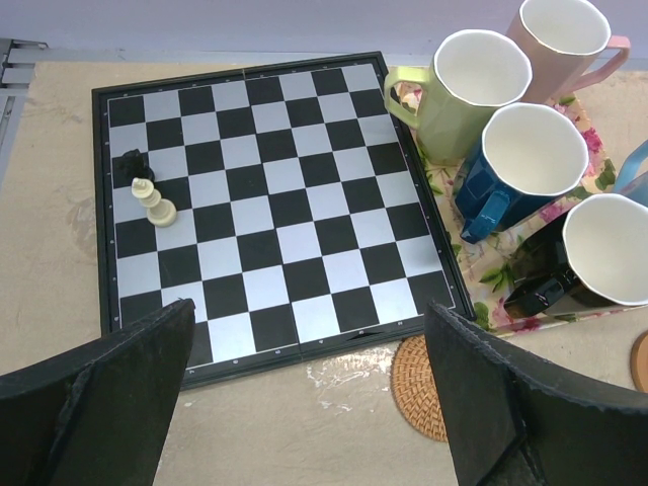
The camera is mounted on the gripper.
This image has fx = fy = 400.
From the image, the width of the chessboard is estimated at 31.4 cm.
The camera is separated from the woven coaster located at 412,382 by 34.2 cm.
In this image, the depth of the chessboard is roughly 36.2 cm.
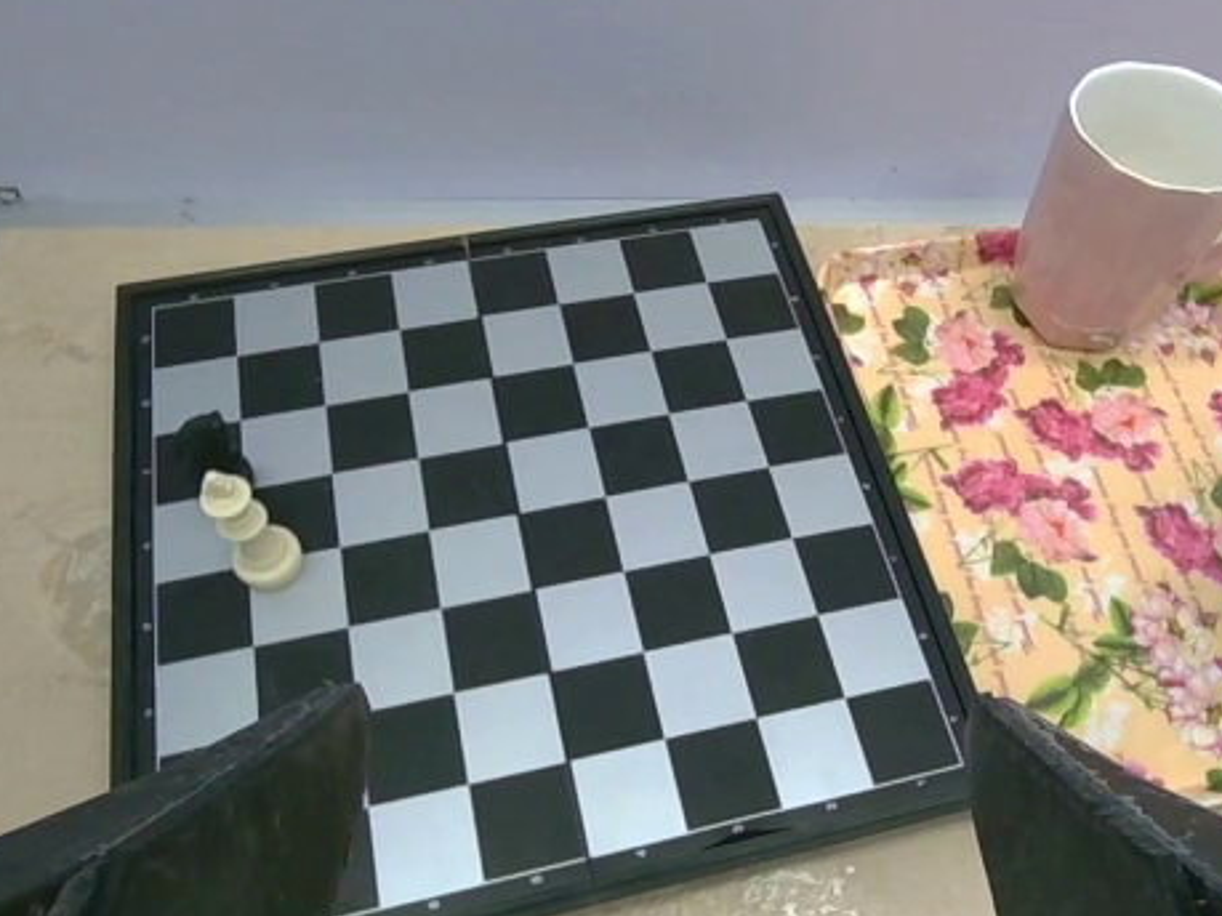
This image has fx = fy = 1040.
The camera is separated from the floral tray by 46.7 cm.
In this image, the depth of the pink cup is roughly 45.9 cm.
